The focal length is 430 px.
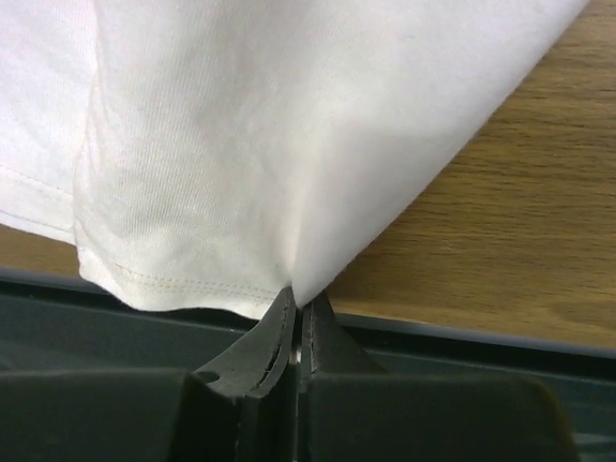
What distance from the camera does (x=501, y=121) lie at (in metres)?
0.099

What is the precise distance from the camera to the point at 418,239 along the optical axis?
0.416 feet

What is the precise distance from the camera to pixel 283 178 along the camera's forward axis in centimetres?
11.8

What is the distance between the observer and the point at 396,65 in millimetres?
92

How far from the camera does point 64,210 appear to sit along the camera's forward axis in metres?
0.144

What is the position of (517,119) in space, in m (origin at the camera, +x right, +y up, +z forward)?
(0.049, 0.026, 0.098)

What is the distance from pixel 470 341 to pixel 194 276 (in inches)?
4.01

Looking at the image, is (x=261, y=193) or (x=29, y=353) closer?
(x=261, y=193)

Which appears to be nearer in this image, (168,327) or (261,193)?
(261,193)

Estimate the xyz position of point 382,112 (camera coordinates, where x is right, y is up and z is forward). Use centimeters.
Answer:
(1.7, 2.8, 9.9)

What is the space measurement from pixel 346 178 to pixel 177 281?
6.5 cm

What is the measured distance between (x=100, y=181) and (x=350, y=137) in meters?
0.069

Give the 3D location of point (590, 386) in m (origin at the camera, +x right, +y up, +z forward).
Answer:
(0.105, -0.058, 0.152)

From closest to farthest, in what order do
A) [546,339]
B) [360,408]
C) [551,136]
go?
[360,408] < [551,136] < [546,339]

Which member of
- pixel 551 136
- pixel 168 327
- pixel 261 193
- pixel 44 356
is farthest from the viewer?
pixel 44 356

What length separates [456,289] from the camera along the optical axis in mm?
136

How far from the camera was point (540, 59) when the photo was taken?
0.088 meters

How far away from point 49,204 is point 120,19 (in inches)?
3.15

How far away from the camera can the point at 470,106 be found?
0.308 ft

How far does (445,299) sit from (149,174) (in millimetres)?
100

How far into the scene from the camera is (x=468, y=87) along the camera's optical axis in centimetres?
9.1
